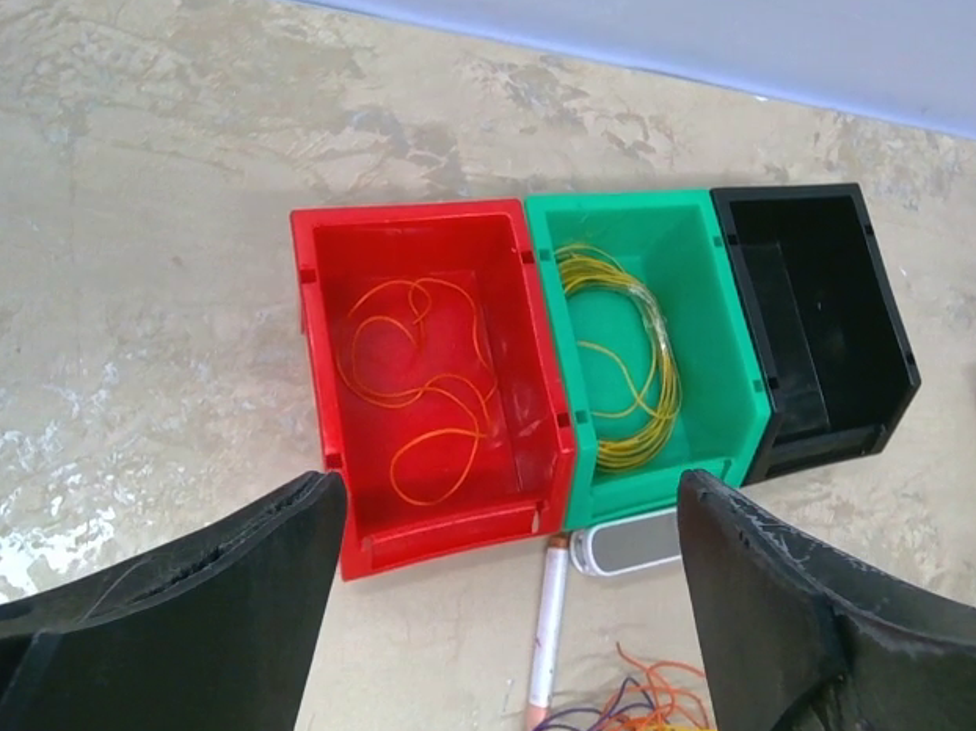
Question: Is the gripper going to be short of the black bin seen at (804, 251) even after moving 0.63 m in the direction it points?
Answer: no

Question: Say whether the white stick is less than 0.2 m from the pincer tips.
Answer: no

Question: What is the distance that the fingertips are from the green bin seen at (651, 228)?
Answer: It measures 0.309 m.

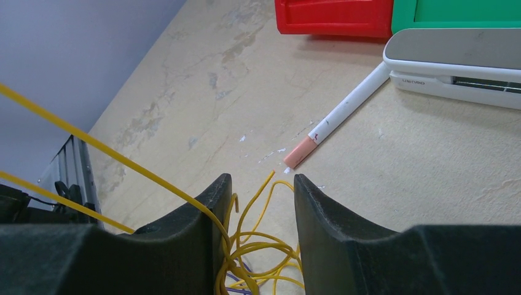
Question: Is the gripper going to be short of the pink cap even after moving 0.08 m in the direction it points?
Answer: no

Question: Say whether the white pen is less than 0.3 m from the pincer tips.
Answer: yes

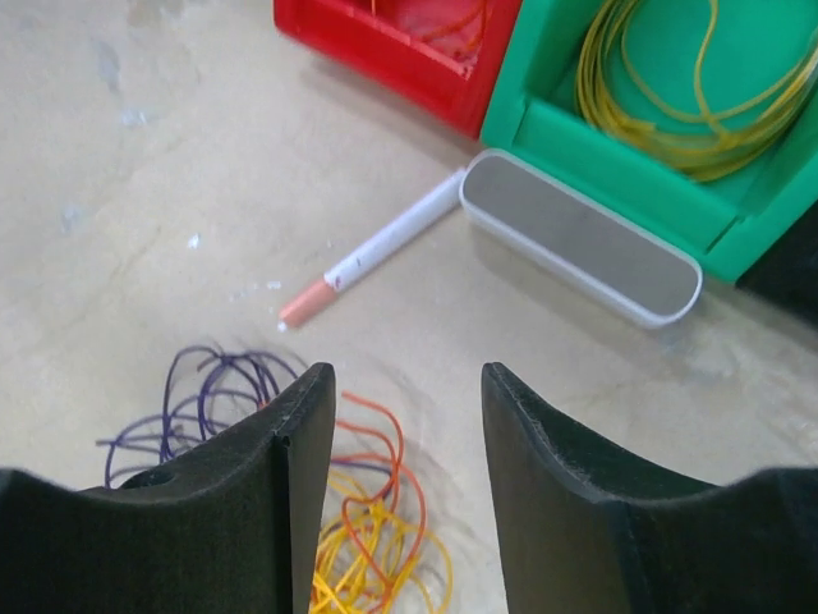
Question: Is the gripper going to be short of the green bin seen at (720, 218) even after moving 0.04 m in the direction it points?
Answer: yes

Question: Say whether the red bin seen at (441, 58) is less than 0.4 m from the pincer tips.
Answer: yes

